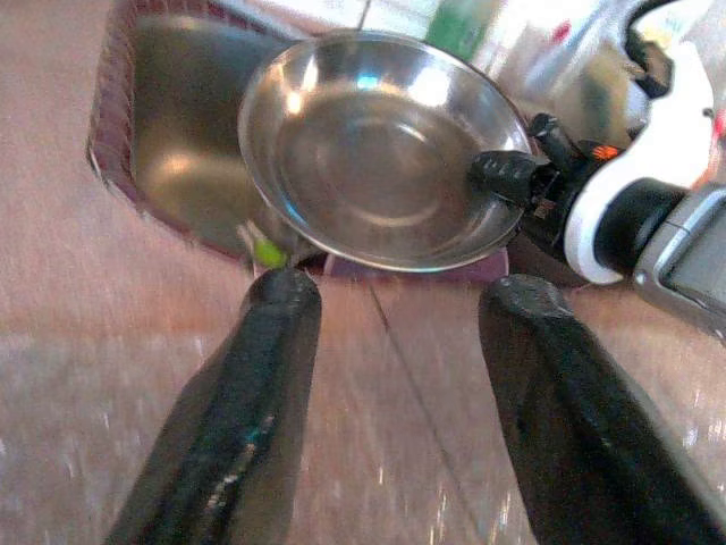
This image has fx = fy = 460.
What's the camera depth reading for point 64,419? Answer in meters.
0.107m
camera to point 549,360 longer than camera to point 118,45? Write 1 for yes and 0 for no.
0
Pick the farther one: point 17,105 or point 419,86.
point 419,86
